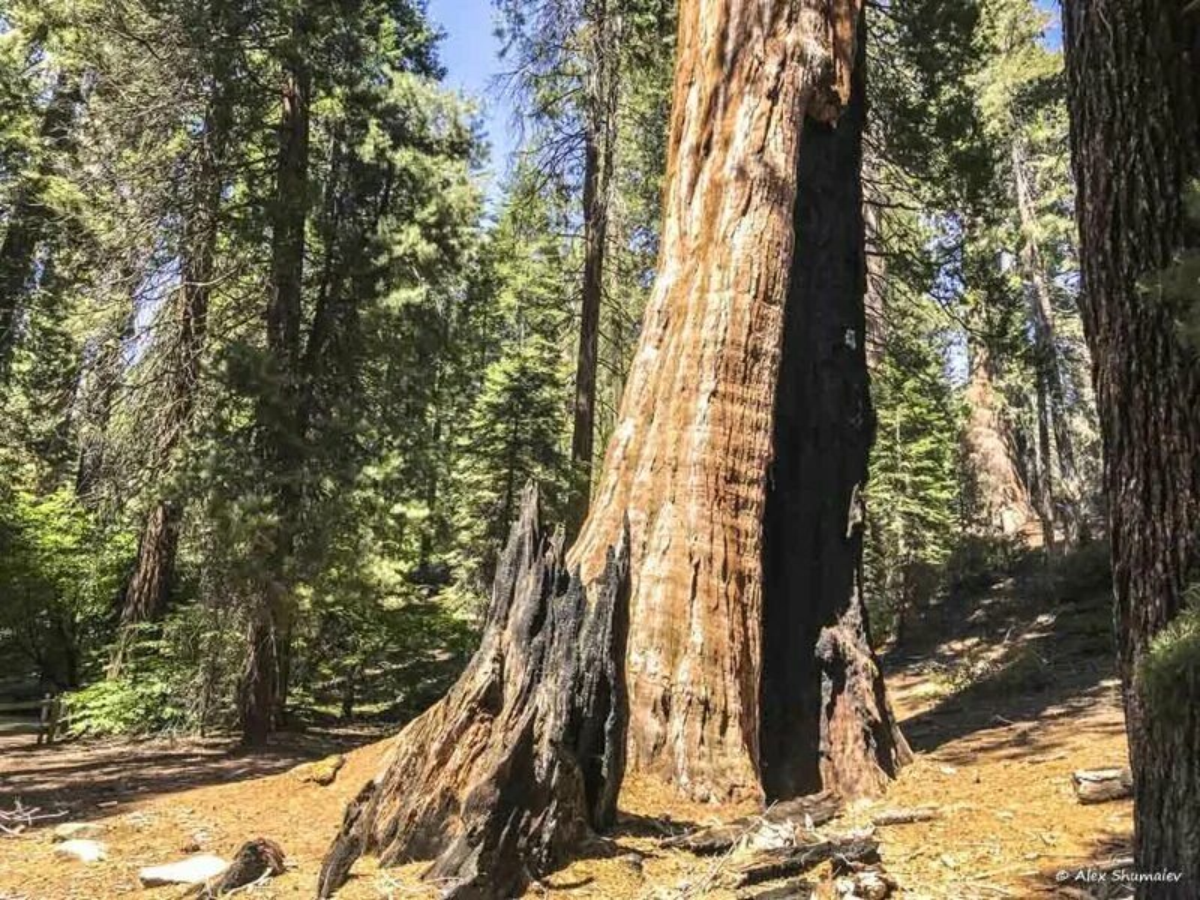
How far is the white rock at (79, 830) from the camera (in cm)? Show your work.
Edge pixels: (53, 831), (104, 828)
True size ≈ 32.2 cm
Apparent size = √((104 − 53)² + (831 − 828)²) = 51 px
Focal length ≈ 910 px
Distance from the camera = focal length × true size ÷ apparent size = 910 × 32.2 ÷ 51 = 574.5 cm
